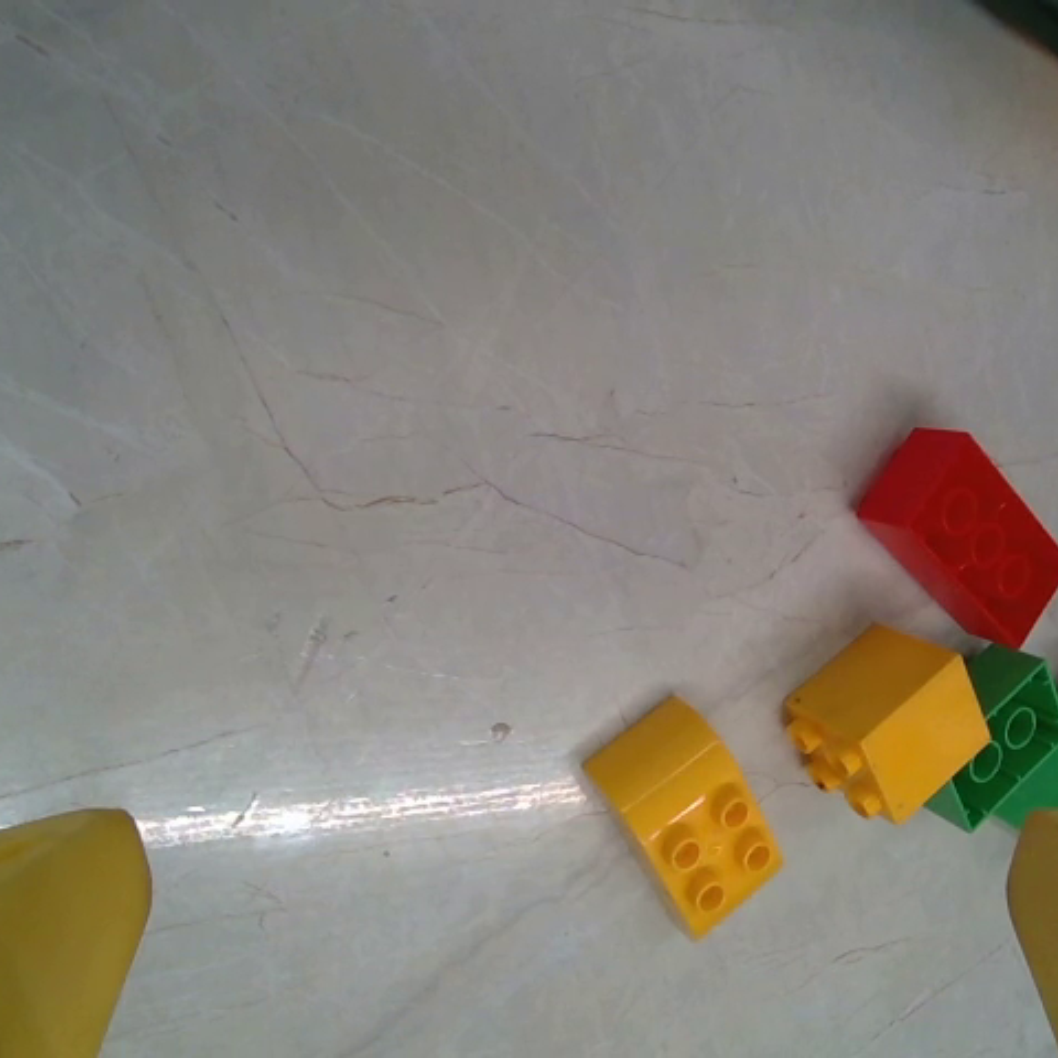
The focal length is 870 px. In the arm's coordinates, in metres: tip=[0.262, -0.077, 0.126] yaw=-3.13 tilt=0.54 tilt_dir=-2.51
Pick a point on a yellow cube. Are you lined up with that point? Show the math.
Yellow cube: pixel (887, 719)
Going straight down, the gripper lands at: (355, 628)
Gap right in the picture ≈ 0.128 m
Gap up in the picture ≈ -0.033 m
Picture right, in the arm's axes = (cos(yaw), sin(yaw)) = (cos(-3.13), sin(-3.13)) = (-1.000, -0.012)
Picture up, in the arm's axes = (-sin(yaw), cos(yaw)) = (0.012, -1.000)
Move = gap right · picture right + gap up · picture up = 0.128 · (-1.000, -0.012) + (-0.033) · (0.012, -1.000) = (-0.128, 0.031) m
Target = tip + move = (0.262, -0.077) + (-0.128, 0.031) = (0.134, -0.046) m
Distance to move = √((-0.128)² + 0.031²) = 0.132 m
Lined up (within 0.02 m)? 0.132 ≥ 0.02, so no
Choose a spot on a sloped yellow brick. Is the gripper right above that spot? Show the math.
Sloped yellow brick: pixel (686, 810)
Going straight down, the gripper lands at: (355, 628)
Gap right in the picture ≈ 0.074 m
Gap up in the picture ≈ -0.052 m
Picture right, in the arm's axes = (cos(yaw), sin(yaw)) = (cos(-3.13), sin(-3.13)) = (-1.000, -0.012)
Picture up, in the arm's axes = (-sin(yaw), cos(yaw)) = (0.012, -1.000)
Move = gap right · picture right + gap up · picture up = 0.074 · (-1.000, -0.012) + (-0.052) · (0.012, -1.000) = (-0.075, 0.051) m
Target = tip + move = (0.262, -0.077) + (-0.075, 0.051) = (0.187, -0.026) m
Distance to move = √((-0.075)² + 0.051²) = 0.091 m
Lined up (within 0.02 m)? 0.091 ≥ 0.02, so no
